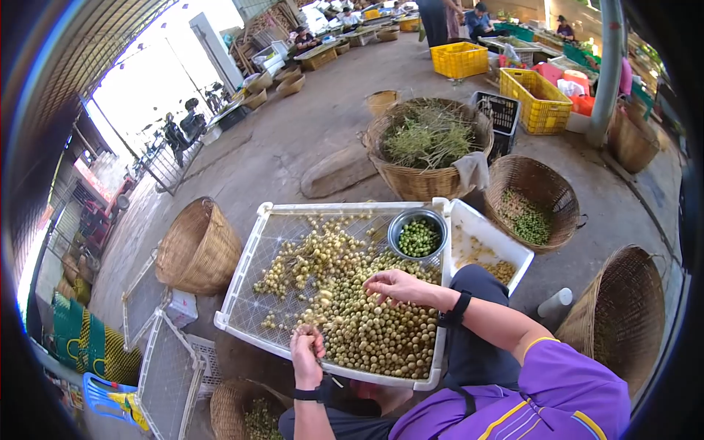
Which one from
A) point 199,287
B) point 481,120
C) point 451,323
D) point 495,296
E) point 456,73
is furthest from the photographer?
point 456,73

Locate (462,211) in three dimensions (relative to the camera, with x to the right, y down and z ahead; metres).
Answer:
(0.488, -0.030, 0.918)

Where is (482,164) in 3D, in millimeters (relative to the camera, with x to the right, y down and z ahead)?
(466, -192, 697)

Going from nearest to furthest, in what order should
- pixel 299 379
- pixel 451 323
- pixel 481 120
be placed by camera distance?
pixel 299 379
pixel 451 323
pixel 481 120

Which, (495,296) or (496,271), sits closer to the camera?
(495,296)

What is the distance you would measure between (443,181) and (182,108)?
6.420 m

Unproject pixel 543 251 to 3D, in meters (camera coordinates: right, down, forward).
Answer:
(0.758, 0.132, 0.650)

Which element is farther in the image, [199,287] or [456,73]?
[456,73]

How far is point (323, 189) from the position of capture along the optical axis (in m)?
1.419

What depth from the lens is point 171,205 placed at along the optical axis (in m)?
2.530

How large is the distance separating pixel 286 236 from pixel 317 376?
644 mm

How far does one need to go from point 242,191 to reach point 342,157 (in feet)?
3.166

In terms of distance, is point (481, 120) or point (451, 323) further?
point (481, 120)

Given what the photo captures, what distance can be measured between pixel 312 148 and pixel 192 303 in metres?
1.597

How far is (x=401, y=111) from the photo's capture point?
1.063 meters

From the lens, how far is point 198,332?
3.596ft

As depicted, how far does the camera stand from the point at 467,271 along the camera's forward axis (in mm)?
478

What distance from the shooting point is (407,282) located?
0.402 m

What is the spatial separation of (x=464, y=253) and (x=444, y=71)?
1914 mm

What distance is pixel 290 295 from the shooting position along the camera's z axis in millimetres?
748

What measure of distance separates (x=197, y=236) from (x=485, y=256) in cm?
179.8

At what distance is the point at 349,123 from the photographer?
1948 millimetres

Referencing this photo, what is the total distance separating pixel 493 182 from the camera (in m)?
0.971
